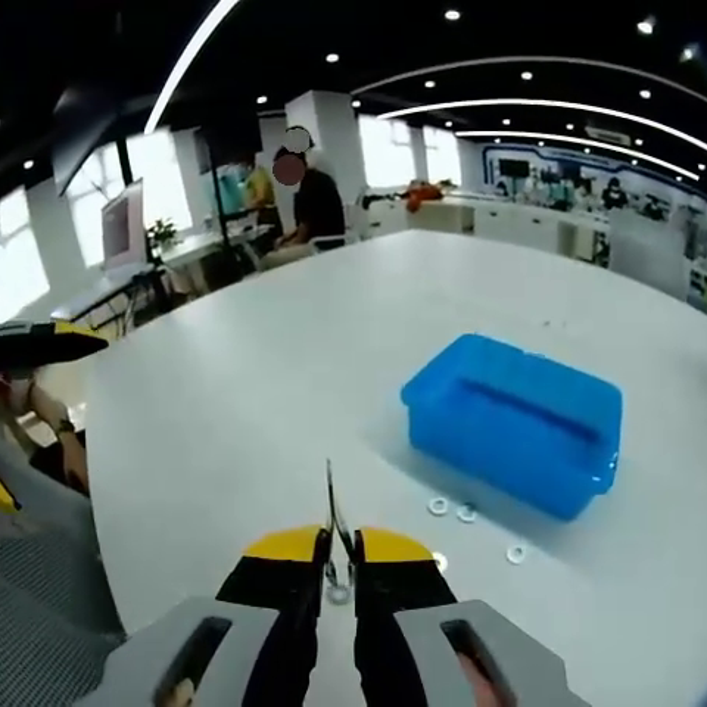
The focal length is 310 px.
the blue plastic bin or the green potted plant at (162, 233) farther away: The green potted plant.
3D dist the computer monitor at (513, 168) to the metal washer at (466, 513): 563.1 centimeters.
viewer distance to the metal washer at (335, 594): 15.5 centimeters.
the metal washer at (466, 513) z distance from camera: 18.7 centimeters.
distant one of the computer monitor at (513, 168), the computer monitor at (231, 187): The computer monitor at (513, 168).
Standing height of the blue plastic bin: 5.0 centimeters.
